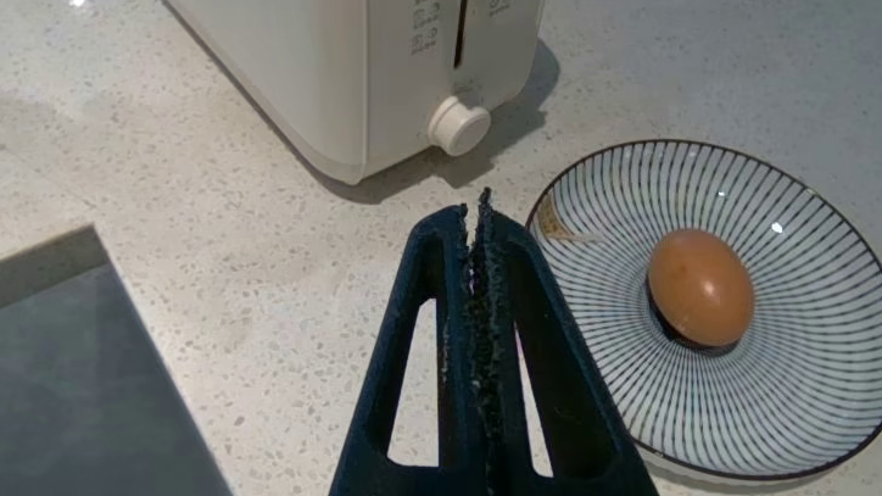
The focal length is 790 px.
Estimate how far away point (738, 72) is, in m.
0.495
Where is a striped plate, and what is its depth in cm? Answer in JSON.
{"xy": [764, 412], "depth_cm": 36.1}
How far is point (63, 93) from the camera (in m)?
0.440
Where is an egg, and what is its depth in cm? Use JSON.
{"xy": [699, 280], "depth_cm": 35.9}
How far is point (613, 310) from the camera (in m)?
0.384
